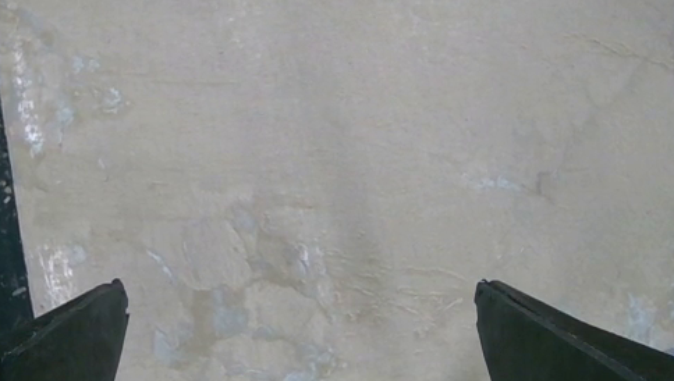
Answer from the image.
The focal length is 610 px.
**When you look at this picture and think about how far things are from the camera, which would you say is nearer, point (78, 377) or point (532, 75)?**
point (78, 377)

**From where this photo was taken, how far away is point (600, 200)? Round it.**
~32cm

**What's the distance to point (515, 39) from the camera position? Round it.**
~32cm

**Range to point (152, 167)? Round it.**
~29cm

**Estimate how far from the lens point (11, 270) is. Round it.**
~28cm

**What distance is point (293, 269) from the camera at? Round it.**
~29cm

